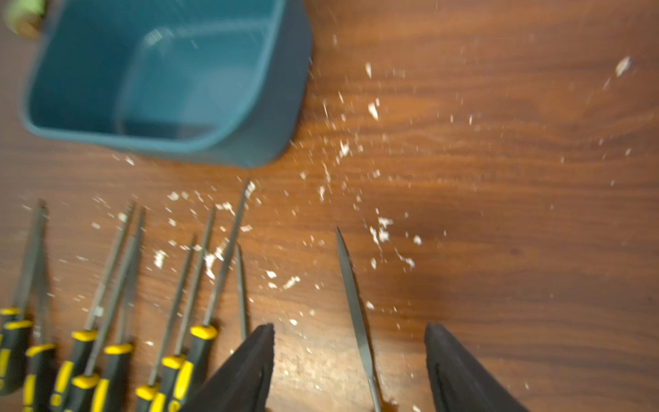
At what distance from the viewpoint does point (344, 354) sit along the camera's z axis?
15.9 cm

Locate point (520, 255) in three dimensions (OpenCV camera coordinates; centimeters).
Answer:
(11.5, 2.8, 14.4)

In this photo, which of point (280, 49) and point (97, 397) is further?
point (97, 397)

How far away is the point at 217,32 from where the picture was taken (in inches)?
9.51

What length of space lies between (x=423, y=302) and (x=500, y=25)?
7.93 inches

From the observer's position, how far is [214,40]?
0.248 meters

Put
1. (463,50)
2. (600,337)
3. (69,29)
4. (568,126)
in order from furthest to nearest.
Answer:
(69,29)
(463,50)
(568,126)
(600,337)

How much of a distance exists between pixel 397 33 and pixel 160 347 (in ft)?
1.051

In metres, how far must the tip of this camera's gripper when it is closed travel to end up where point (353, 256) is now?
0.079

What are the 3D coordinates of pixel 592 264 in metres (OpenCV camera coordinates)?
(0.149, 0.031, 0.134)

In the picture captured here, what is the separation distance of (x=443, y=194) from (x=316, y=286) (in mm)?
111

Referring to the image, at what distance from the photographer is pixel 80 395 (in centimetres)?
20.0

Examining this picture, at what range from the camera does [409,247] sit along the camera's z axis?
0.162 meters

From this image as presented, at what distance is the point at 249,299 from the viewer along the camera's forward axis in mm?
187

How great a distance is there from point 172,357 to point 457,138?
0.271 meters

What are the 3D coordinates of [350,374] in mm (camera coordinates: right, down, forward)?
(10, 106, 156)

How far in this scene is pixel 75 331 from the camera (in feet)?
0.755

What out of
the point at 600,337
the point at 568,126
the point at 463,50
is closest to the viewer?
the point at 600,337

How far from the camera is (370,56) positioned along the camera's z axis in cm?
19.7

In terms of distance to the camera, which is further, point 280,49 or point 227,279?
point 227,279

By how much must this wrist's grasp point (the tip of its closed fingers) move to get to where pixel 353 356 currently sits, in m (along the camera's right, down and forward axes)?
(0.007, 0.044, 0.063)

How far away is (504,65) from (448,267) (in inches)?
5.69

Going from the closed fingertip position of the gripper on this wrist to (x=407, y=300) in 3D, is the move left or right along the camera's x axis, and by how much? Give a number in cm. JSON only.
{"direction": "right", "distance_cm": 4.3}

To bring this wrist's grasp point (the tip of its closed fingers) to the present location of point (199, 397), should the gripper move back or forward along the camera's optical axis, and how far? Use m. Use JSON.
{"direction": "back", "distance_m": 0.038}

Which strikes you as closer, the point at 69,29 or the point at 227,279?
the point at 227,279

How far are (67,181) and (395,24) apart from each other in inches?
16.00

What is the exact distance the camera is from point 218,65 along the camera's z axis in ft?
0.797
